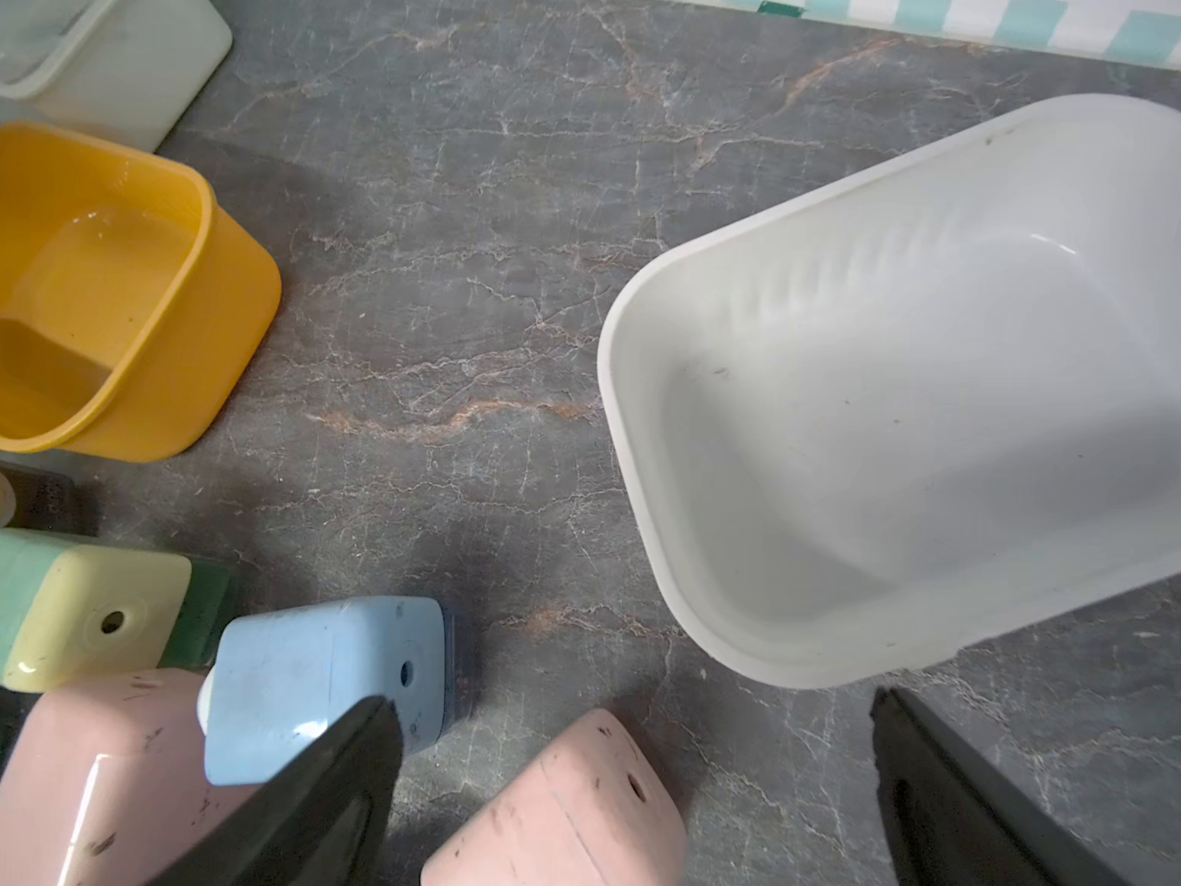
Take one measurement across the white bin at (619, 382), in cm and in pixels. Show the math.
True size ≈ 16.7 cm
Edges: (910, 152), (1076, 608)
Size in pixels = √((1076 − 910)² + (608 − 152)²) = 485 px
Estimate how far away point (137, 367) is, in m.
0.262
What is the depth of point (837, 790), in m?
0.205
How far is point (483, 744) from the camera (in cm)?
23.4
